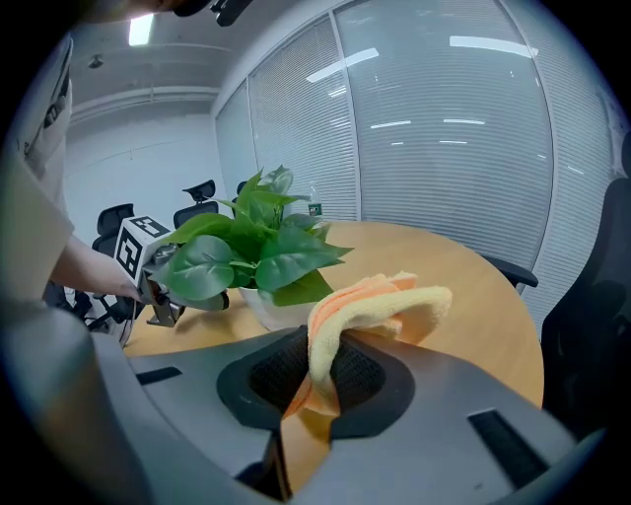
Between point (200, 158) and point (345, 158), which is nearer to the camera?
point (345, 158)

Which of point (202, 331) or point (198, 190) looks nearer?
point (202, 331)

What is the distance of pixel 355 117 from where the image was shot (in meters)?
0.69

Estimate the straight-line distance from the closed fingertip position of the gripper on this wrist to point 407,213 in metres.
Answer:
0.85

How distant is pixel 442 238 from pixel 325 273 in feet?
1.52

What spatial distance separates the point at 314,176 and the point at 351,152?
1.086 feet

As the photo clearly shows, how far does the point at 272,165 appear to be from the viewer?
1242 mm

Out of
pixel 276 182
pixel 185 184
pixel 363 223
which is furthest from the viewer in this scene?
pixel 185 184

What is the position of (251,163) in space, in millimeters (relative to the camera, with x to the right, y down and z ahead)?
(-722, -966, 1418)

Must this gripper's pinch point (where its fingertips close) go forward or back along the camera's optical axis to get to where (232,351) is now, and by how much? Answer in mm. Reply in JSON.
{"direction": "back", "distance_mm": 41}

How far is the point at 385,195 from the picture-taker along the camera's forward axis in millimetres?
786

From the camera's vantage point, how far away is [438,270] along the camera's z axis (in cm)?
30.0

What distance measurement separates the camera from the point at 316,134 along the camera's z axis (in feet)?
2.88

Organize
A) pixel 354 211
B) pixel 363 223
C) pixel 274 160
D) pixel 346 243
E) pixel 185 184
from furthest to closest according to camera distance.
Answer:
1. pixel 185 184
2. pixel 274 160
3. pixel 354 211
4. pixel 363 223
5. pixel 346 243

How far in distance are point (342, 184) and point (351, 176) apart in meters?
0.09

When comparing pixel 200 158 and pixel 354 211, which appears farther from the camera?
pixel 200 158

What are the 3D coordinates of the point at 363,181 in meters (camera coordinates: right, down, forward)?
(0.275, -0.421, 0.835)

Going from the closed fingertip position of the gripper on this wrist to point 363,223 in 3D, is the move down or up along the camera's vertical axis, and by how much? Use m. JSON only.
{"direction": "up", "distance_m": 0.192}

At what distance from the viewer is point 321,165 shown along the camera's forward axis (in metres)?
0.96

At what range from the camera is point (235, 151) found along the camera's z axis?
154.1 cm

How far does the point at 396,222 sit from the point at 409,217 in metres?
0.08

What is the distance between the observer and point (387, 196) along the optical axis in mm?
777

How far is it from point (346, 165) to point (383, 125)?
1.037 ft

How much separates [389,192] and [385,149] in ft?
0.80

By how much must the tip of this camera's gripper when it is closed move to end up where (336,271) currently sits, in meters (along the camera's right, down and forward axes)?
(0.051, -0.005, 0.241)

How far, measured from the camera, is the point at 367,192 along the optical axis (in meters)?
0.85

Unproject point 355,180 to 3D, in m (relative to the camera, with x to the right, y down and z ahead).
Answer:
(0.231, -0.441, 0.855)
